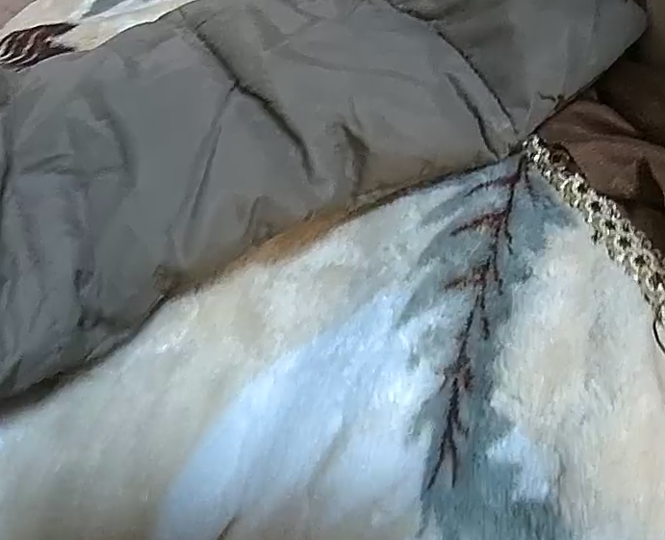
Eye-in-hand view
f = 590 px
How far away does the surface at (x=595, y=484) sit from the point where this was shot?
~9.9 cm
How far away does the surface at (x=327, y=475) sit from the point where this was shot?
~11.0 cm
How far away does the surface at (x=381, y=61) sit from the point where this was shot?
~17.2 cm
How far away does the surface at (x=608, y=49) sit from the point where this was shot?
~16.8 cm
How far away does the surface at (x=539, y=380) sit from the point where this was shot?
~11.8 cm
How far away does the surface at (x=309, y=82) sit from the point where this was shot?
~16.2 cm
